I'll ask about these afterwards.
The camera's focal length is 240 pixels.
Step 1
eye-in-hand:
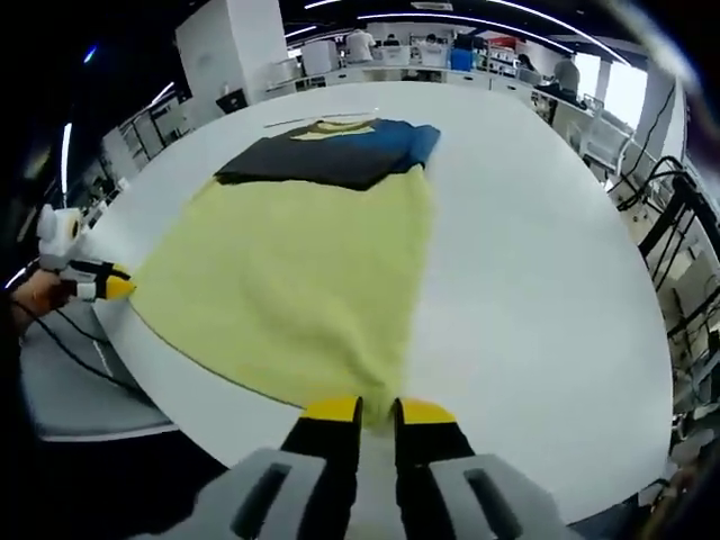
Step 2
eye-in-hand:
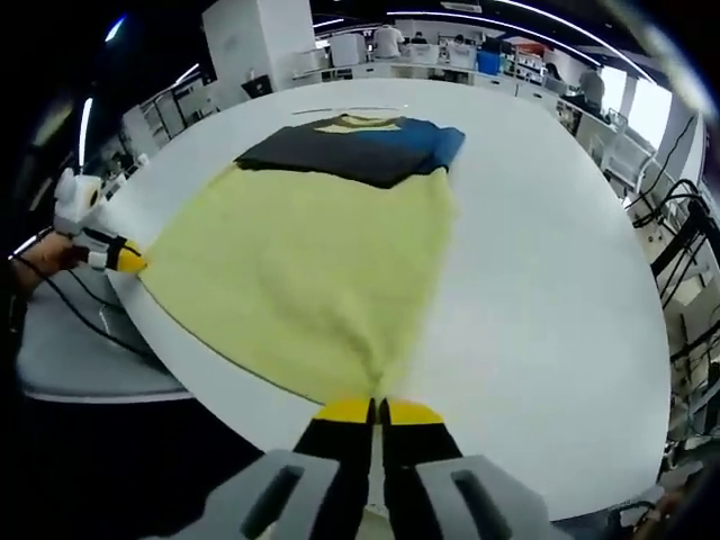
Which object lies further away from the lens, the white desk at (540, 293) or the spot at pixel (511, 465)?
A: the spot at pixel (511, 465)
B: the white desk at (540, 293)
B: the white desk at (540, 293)
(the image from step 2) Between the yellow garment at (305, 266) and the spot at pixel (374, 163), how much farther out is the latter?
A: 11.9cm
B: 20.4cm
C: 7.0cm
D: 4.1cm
C: 7.0cm
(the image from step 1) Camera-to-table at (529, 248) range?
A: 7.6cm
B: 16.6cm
B: 16.6cm
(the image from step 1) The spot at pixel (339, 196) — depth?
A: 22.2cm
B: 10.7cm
A: 22.2cm
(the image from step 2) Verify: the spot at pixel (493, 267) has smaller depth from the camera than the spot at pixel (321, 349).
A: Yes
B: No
B: No
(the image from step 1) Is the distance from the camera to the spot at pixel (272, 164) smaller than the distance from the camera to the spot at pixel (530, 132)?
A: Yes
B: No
A: Yes
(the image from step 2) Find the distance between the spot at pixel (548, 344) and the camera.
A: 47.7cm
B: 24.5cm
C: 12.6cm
C: 12.6cm
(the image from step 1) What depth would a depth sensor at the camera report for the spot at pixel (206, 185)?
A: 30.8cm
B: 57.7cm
A: 30.8cm
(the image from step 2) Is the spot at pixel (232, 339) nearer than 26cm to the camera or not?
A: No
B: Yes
B: Yes
